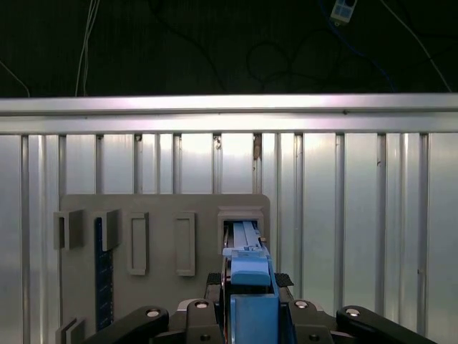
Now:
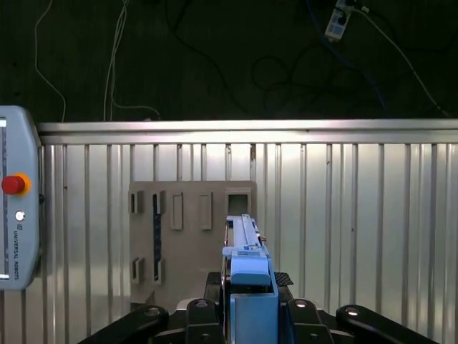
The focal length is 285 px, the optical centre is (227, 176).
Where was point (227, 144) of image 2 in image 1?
[215, 134]
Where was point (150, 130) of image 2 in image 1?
[91, 111]
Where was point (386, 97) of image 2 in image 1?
[400, 89]
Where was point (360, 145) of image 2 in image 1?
[431, 136]
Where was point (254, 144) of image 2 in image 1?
[259, 133]
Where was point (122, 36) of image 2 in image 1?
[95, 18]
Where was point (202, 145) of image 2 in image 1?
[174, 135]
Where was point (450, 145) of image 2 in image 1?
out of view
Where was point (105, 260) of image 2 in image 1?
[18, 322]
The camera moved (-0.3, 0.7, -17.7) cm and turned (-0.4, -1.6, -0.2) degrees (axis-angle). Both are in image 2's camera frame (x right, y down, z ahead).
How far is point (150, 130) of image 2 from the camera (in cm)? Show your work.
In image 1: (91, 111)
Lens distortion: small
Corrected for the turn = (91, 111) rotated by (0.4, 1.6, 0.2) degrees = (101, 109)
Parallax in x = 101 − 150 = -49 px
Pixels from centre = 101 − 227 = -126 px
Depth = (focal length × move right − pixels from centre × move ahead) / parallax = (285 × (-0.3) − (-126) × (-17.7)) / (-49) = (-85.5 − 2230.2) / (-49) = -2315.7 / (-49) = 47.3 cm
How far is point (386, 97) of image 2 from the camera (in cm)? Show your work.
In image 1: (400, 89)
Lens distortion: small
Corrected for the turn = (400, 89) rotated by (0.4, 1.6, 0.2) degrees = (412, 86)
Parallax in x = 412 − 386 = 26 px
Pixels from centre = 412 − 227 = 185 px
Depth = (focal length × move right − pixels from centre × move ahead) / parallax = (285 × (-0.3) − 185 × (-17.7)) / 26 = (-85.5 − (-3274.5)) / 26 = 3189 / 26 = 122.7 cm
